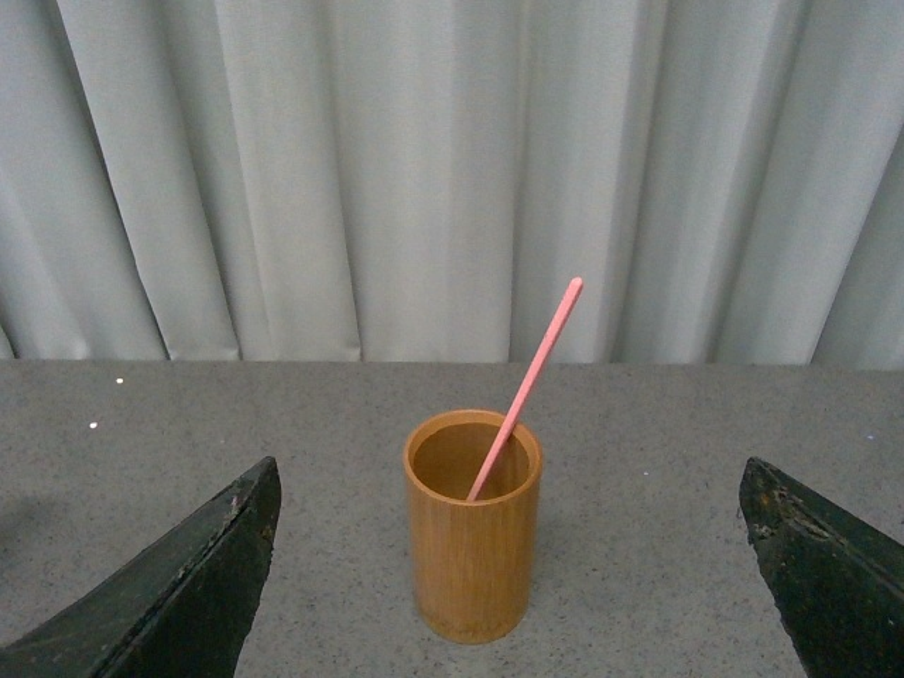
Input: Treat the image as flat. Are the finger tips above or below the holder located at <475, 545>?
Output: Above
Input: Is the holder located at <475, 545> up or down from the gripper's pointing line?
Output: Down
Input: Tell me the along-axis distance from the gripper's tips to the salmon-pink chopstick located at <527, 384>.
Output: 0.203 metres
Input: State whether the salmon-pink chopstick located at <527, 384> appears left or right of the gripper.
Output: Right
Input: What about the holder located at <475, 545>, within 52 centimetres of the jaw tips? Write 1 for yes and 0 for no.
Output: 1
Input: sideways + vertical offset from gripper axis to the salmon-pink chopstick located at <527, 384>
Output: Right: 0.036 metres, down: 0.119 metres
